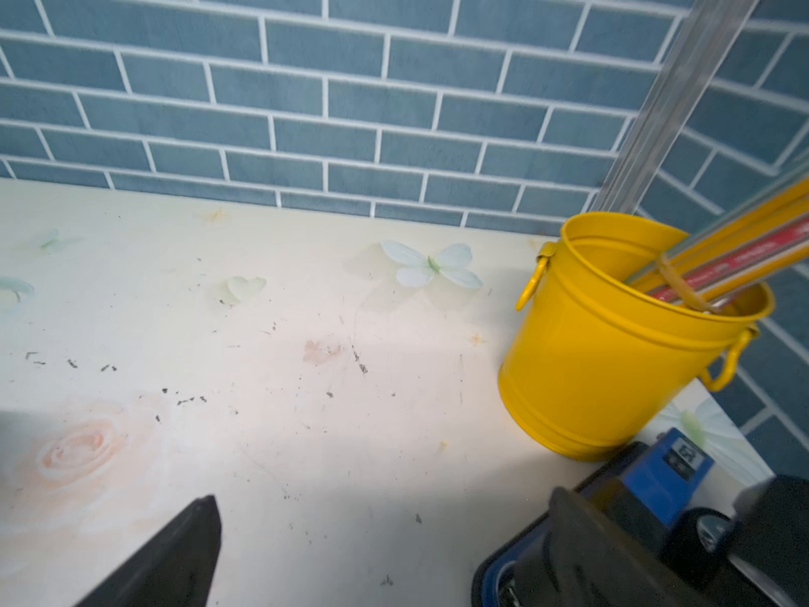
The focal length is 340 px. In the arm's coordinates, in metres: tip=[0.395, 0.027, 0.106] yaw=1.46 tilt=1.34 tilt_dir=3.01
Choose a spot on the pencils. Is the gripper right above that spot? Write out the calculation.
Pencils: at (751, 252)
Where the gripper would land: (351, 600)
Error right in the image ≈ 0.174 m
Error up in the image ≈ 0.098 m
Image right, in the arm's axes = (cos(yaw), sin(yaw)) = (cos(1.46), sin(1.46)) = (0.111, 0.994)
Image up, in the arm's axes = (-sin(yaw), cos(yaw)) = (-0.994, 0.111)
Move = error right · image right + error up · image up = 0.174 · (0.111, 0.994) + 0.098 · (-0.994, 0.111) = (-0.078, 0.184) m
Goal = tip + move = (0.395, 0.027) + (-0.078, 0.184) = (0.317, 0.211) m
Distance to move = √((-0.078)² + 0.184²) = 0.200 m
Lined up (within 0.02 m)? 0.200 ≥ 0.02, so no
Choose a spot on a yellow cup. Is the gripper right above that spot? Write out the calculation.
Yellow cup: at (594, 368)
Where the gripper would land: (351, 600)
Error right in the image ≈ 0.125 m
Error up in the image ≈ 0.084 m
Image right, in the arm's axes = (cos(yaw), sin(yaw)) = (cos(1.46), sin(1.46)) = (0.111, 0.994)
Image up, in the arm's axes = (-sin(yaw), cos(yaw)) = (-0.994, 0.111)
Move = error right · image right + error up · image up = 0.125 · (0.111, 0.994) + 0.084 · (-0.994, 0.111) = (-0.070, 0.134) m
Goal = tip + move = (0.395, 0.027) + (-0.070, 0.134) = (0.325, 0.161) m
Distance to move = √((-0.070)² + 0.134²) = 0.151 m
Lined up (within 0.02 m)? 0.151 ≥ 0.02, so no
